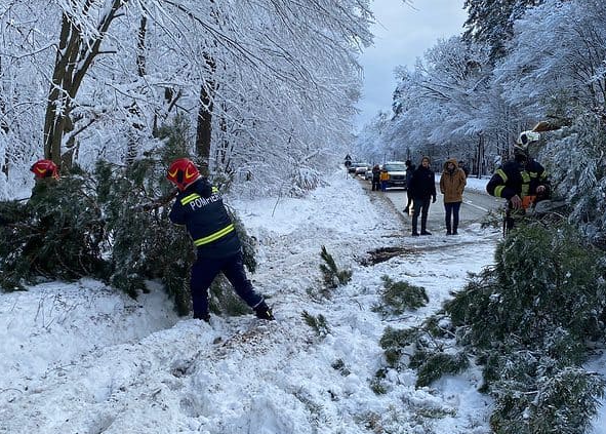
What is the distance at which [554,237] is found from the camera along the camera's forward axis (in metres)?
3.64

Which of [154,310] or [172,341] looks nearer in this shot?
[172,341]

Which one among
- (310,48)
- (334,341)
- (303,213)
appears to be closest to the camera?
(334,341)

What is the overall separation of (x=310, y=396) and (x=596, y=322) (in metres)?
2.14

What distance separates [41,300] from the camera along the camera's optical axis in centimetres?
412

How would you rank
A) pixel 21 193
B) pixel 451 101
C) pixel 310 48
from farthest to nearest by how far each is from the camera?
pixel 451 101 > pixel 21 193 > pixel 310 48

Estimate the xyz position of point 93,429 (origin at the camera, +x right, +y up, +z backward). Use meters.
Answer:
(-1.28, -1.30, -2.82)

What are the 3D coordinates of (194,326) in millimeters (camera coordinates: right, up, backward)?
(-1034, -1043, -4417)

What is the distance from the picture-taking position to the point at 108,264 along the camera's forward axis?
194 inches

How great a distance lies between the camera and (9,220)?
15.9ft

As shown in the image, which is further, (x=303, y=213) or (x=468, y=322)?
(x=303, y=213)

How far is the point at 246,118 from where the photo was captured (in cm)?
1036

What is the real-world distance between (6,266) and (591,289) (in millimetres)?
5194

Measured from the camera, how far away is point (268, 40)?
249 inches

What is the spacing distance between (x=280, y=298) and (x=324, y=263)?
5.07ft

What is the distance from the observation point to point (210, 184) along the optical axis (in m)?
4.72

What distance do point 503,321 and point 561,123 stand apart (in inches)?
93.9

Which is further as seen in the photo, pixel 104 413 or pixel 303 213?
pixel 303 213

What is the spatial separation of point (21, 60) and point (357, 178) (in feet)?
140

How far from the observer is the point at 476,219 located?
12739 millimetres

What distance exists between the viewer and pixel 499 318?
12.1ft

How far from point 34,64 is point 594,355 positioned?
7249mm

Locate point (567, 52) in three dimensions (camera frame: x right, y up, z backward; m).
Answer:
(13.36, 8.28, -24.25)
